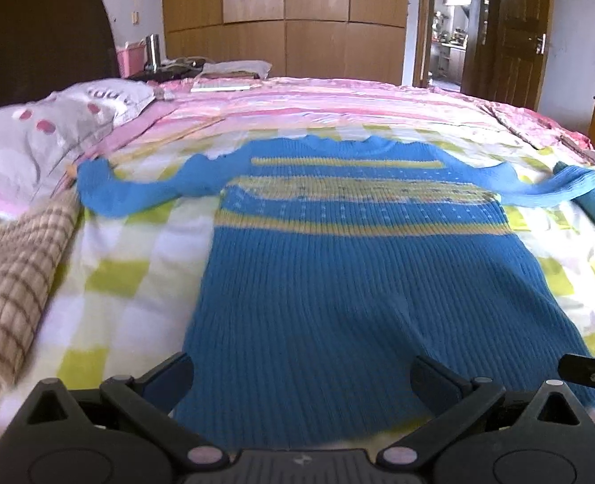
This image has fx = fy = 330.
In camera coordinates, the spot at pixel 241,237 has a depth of 31.4cm.
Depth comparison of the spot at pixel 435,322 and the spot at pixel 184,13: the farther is the spot at pixel 184,13.
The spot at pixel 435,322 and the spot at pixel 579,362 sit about 11.7cm from each other.
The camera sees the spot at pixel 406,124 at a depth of 70.6cm.
